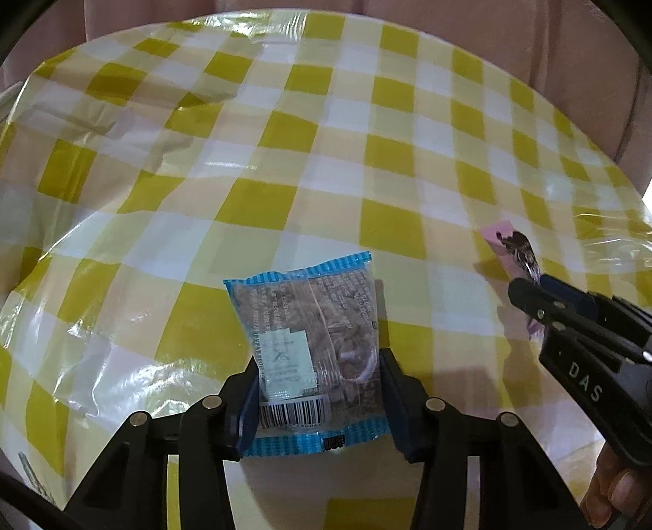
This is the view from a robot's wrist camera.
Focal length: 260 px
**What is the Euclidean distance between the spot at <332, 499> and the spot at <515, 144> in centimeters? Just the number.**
46.2

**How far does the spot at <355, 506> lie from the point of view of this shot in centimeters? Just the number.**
9.3

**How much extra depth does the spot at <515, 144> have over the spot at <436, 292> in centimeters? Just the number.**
11.2

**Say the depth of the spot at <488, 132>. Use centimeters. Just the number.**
28.8

